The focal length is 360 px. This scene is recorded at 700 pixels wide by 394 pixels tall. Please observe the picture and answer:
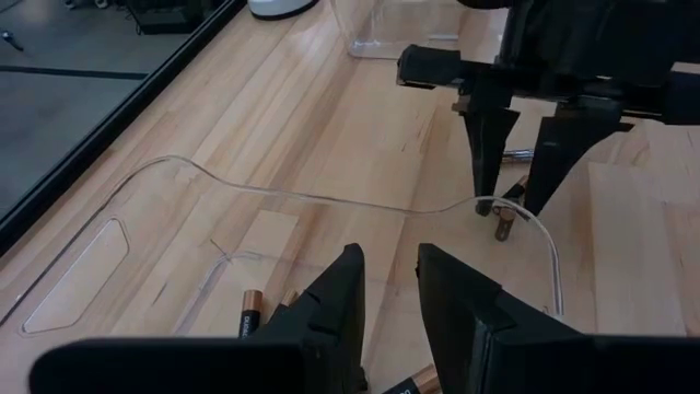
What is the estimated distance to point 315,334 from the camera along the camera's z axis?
0.190 ft

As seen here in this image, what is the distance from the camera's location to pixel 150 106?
48.5 centimetres

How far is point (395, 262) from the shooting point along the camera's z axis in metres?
0.28

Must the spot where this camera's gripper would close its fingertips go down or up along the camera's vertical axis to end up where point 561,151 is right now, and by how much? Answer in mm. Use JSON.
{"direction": "up", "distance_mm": 49}

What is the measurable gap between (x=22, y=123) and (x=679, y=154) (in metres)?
3.23

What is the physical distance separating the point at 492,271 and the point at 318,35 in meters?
0.42

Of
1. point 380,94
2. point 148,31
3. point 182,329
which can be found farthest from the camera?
point 148,31

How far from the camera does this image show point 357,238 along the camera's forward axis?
296mm

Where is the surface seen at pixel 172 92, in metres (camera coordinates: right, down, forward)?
(-0.254, -0.152, 0.496)

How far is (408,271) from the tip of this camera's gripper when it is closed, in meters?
0.17

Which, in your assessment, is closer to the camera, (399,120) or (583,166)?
(583,166)

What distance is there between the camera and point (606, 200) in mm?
275

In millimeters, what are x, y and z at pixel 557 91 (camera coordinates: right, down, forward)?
(120, -64, 206)

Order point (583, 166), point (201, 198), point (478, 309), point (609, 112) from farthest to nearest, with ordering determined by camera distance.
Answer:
1. point (201, 198)
2. point (583, 166)
3. point (609, 112)
4. point (478, 309)

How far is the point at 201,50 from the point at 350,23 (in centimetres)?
25.1

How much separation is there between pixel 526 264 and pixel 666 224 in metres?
0.11

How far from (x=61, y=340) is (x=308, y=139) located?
27.9 centimetres

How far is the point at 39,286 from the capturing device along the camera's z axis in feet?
1.06

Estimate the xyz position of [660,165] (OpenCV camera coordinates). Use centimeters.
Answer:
(25.1, -2.8, 28.6)

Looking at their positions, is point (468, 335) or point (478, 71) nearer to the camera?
point (468, 335)

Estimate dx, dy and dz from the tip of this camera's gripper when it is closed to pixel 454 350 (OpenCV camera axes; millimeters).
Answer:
(12, 13, -35)

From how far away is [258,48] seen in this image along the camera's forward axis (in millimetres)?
526

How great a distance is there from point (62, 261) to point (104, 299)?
0.258 ft

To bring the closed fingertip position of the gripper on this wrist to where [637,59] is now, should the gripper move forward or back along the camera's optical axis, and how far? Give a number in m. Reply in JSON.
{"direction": "forward", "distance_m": 0.045}

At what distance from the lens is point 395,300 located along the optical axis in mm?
258

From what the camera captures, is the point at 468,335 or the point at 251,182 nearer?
the point at 468,335

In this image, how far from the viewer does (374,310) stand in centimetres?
25.6
